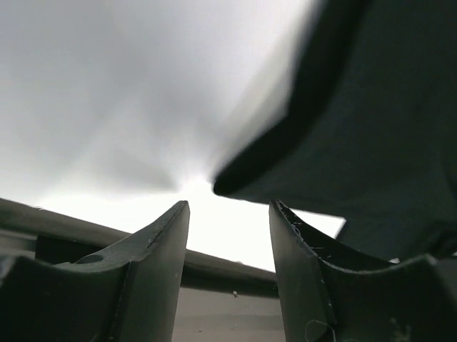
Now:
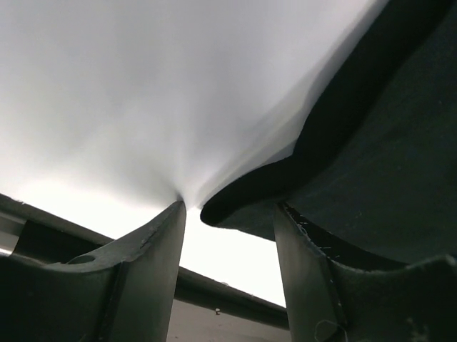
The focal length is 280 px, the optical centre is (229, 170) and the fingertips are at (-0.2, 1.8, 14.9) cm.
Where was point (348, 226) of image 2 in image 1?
[340, 178]
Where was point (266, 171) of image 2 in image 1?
[265, 136]
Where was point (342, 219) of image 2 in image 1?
[333, 171]
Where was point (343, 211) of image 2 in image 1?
[332, 163]
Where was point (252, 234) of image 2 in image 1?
[262, 202]
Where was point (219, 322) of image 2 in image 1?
[239, 306]
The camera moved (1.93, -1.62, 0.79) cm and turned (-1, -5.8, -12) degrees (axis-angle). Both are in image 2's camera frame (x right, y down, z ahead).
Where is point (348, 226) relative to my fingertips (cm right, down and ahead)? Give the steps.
Match in image 1: (340, 178)
Lens distortion: small
Without the rotation = (340, 178) rotated by (1, 5.8, 12) degrees = (370, 200)
Shift in y = 200 - 226 = -26 px
Pixels from centre = 200 - 170 = 30 px
Depth = (focal length × move down - pixels from centre × move ahead) / shift = (280 × (-1.62) - 30 × 0.79) / (-26) = (-453.6 - 23.7) / (-26) = -477.3 / (-26) = 18.4 cm
Right of the camera = (x - centre x) × depth / focal length = (348 - 229) × 18.4 / 280 = 7.8 cm
Down from the camera = (y - centre y) × depth / focal length = (226 - 170) × 18.4 / 280 = 3.7 cm
From the fingertips = (right, down, depth) - fingertips = (7.8, 3.7, 18.4) - (-0.2, 1.8, 14.9) = (8.0, 1.9, 3.5) cm
Between the fingers? no
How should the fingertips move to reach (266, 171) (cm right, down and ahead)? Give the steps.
Match in image 1: (265, 136)
Lens distortion: small
Without the rotation = (265, 136) rotated by (1, 5.8, 12) degrees = (301, 142)
Shift in x = 301 - 266 = 35 px
Pixels from centre = 301 - 229 = 72 px
Depth = (focal length × move right - pixels from centre × move ahead) / shift = (280 × 1.93 - 72 × 0.79) / 35 = (540.4 - 56.88) / 35 = 483.52 / 35 = 13.8 cm
Right of the camera = (x - centre x) × depth / focal length = (266 - 229) × 13.8 / 280 = 1.8 cm
Down from the camera = (y - centre y) × depth / focal length = (171 - 170) × 13.8 / 280 = 0.0 cm
From the fingertips = (right, down, depth) - fingertips = (1.8, 0.0, 13.8) - (-0.2, 1.8, 14.9) = (2.0, -1.8, -1.1) cm
Between the fingers? no
